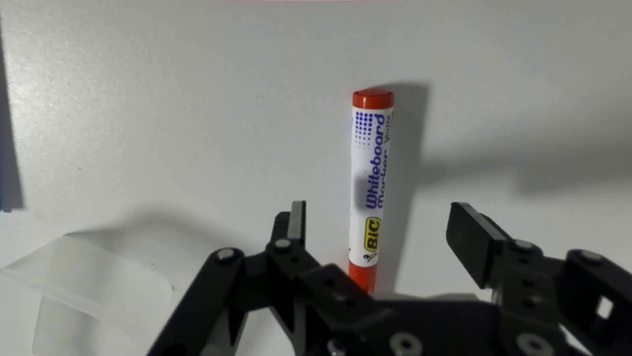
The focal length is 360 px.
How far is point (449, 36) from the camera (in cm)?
17.6
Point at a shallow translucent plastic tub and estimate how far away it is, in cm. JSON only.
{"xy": [64, 296], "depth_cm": 25.8}
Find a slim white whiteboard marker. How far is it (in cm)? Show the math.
Position in the image: (370, 188)
Edges: (351, 190), (385, 191)
Apparent size = √((385 − 351)² + (191 − 190)²) = 34 px
True size ≈ 1.9 cm
Distance = focal length × true size / apparent size = 360 × 1.9 / 34 = 20.1 cm
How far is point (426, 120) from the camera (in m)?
0.193
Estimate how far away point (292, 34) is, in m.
0.179
